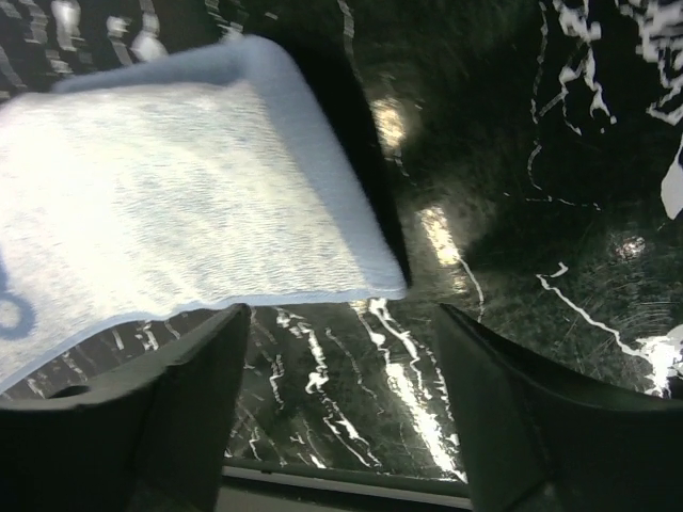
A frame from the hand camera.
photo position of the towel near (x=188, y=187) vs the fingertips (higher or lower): Higher
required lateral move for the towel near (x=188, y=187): Left
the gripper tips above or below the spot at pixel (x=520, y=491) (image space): Above
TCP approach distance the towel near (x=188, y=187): 0.058 m
